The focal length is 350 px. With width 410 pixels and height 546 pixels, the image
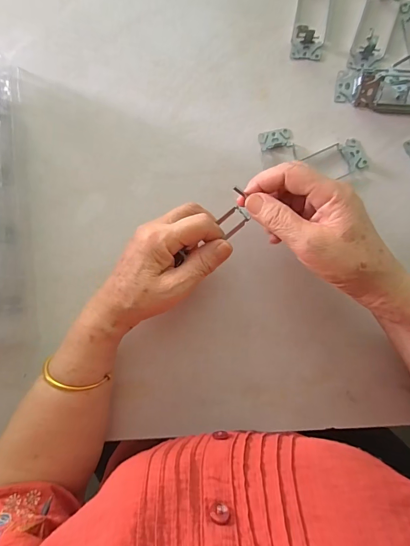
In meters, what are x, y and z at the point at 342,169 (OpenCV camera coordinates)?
(0.144, -0.111, 0.370)

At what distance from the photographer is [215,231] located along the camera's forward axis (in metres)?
0.30

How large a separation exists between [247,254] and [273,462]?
195 mm

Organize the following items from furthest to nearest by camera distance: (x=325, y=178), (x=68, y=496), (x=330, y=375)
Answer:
(x=330, y=375)
(x=68, y=496)
(x=325, y=178)

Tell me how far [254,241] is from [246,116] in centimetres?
14.2

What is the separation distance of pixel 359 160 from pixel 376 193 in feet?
0.13

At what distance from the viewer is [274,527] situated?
22.3cm

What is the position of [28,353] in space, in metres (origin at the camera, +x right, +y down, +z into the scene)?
(-0.202, 0.091, 0.386)

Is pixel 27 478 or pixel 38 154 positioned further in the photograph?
pixel 38 154

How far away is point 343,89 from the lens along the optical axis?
0.37 meters

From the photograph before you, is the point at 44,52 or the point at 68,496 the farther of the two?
the point at 44,52

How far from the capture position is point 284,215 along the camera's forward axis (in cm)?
28.1

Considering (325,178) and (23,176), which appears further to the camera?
(23,176)

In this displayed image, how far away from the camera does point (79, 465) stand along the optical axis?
0.34m

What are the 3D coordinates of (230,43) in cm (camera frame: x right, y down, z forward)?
(2.8, -26.3, 38.4)

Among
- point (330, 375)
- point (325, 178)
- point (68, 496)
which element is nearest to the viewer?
point (325, 178)

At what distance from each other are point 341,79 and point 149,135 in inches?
8.60

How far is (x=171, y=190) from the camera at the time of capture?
38.6cm

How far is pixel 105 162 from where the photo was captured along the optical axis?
1.288ft

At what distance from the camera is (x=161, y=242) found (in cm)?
28.7

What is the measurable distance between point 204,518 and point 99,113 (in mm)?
404

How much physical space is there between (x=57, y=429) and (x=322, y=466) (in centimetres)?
22.7

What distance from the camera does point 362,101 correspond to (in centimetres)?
36.8
